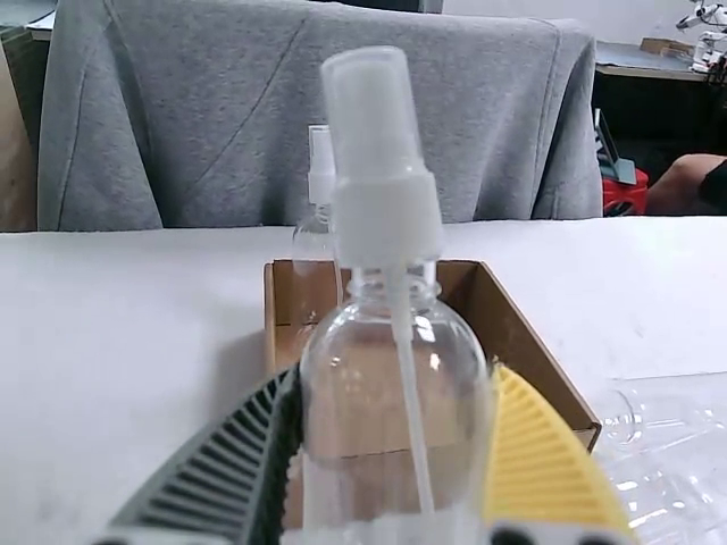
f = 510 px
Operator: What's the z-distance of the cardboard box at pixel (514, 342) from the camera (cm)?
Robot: 33.0
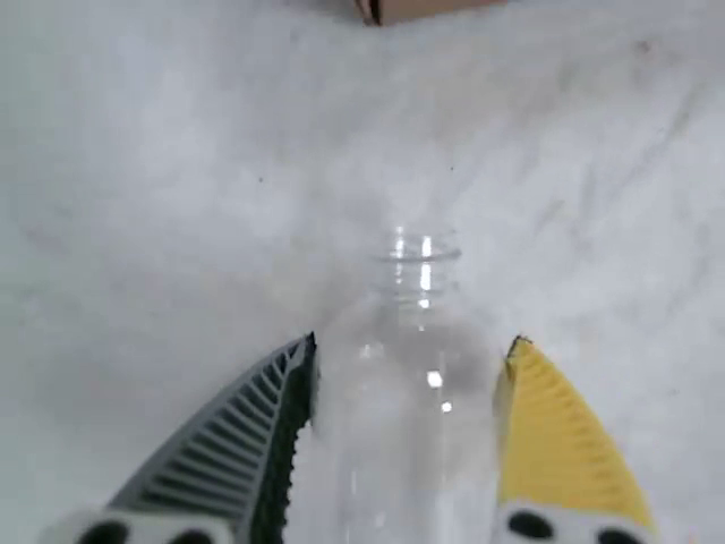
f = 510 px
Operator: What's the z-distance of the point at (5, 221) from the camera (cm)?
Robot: 13.1
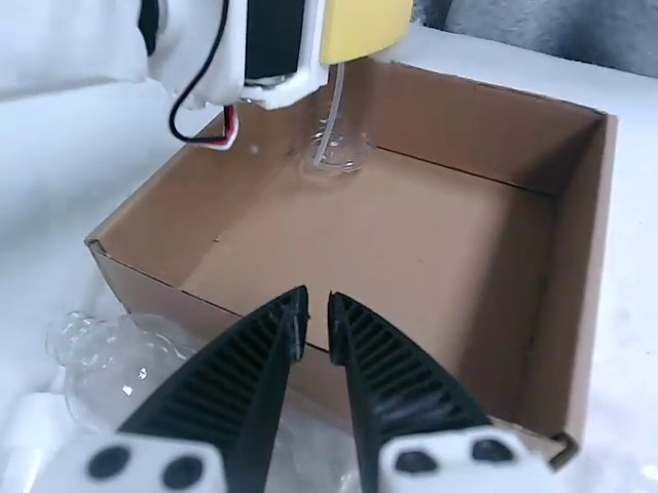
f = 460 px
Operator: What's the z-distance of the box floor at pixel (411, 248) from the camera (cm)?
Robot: 24.8
